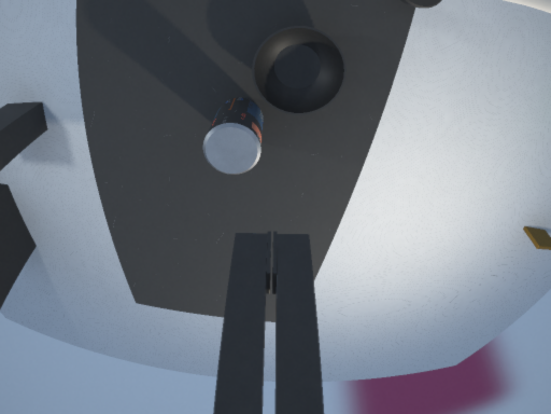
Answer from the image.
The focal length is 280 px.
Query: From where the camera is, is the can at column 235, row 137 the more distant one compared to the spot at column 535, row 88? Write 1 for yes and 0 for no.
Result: 0
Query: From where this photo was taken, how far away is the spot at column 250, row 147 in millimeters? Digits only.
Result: 341
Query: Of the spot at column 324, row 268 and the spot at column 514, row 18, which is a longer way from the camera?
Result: spot at column 324, row 268
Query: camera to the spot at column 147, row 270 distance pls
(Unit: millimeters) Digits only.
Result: 678
